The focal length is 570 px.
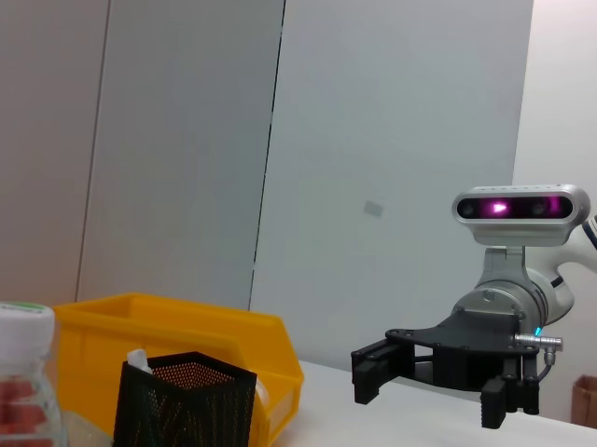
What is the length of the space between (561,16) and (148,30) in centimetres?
223.5

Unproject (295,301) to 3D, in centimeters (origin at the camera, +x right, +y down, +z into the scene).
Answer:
(0.5, 12.8, 96.5)

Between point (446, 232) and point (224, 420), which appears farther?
point (446, 232)

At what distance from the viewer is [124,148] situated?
663 mm

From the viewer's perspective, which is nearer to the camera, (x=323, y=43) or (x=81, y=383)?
(x=81, y=383)

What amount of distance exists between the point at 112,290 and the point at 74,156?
0.549ft

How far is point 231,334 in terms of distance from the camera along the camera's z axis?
0.623 metres

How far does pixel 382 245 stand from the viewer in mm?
915

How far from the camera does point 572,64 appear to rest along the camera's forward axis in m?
2.361

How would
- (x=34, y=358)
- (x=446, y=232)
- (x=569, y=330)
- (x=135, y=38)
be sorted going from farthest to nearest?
(x=569, y=330) → (x=446, y=232) → (x=135, y=38) → (x=34, y=358)

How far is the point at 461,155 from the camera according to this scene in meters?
0.877

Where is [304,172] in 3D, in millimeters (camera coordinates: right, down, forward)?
(21, -91, 963)

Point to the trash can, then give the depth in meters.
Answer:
[168, 330], 0.500 meters

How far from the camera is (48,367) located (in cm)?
59.6

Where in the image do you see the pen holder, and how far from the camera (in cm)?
(187,399), 37.1 cm

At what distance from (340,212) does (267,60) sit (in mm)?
282

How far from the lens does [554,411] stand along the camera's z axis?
255.9 centimetres

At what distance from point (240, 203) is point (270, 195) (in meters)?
0.078

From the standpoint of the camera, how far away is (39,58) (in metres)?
0.544
